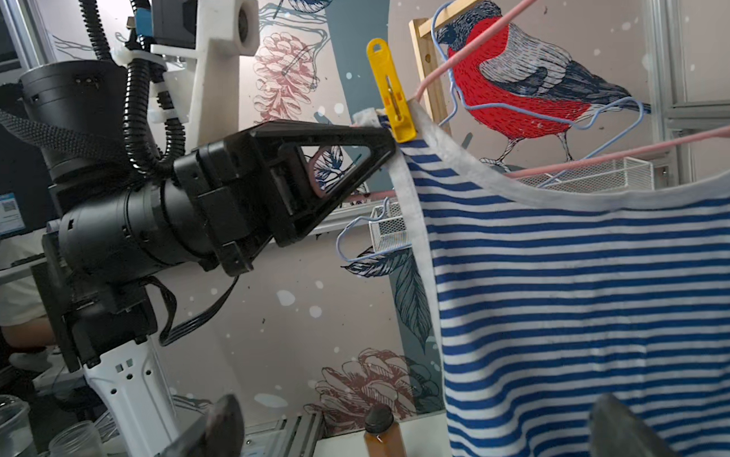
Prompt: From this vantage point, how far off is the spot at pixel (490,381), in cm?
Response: 22.6 cm

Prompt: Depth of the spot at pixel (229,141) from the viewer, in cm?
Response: 20.3 cm

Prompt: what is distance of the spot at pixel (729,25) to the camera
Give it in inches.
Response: 18.0 in

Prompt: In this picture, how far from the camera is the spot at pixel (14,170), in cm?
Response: 79.4 cm

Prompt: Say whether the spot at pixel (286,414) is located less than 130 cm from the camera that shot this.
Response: Yes

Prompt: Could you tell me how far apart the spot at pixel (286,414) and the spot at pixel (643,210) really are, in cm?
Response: 77.7 cm

